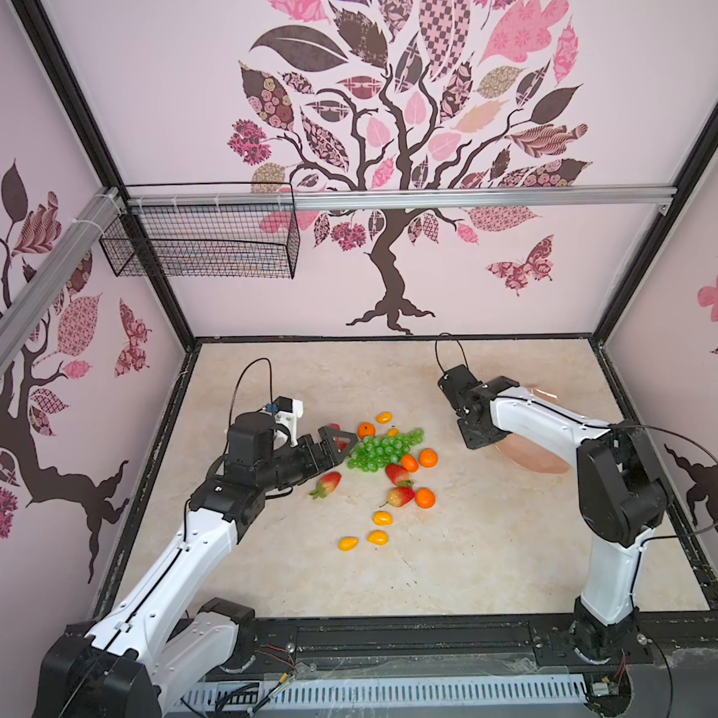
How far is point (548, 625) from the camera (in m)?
0.780
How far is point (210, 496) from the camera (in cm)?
57.6
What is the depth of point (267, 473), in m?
0.656
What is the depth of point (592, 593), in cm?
64.5
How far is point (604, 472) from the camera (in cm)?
50.8
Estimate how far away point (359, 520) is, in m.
0.906
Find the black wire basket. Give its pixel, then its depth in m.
(180, 228), 0.956 m
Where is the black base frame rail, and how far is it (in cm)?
(695, 658), 74.5 cm
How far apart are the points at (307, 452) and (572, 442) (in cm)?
39.0
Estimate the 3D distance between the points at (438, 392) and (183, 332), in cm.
71.9
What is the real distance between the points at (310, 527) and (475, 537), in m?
0.339
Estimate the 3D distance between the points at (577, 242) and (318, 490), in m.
0.859
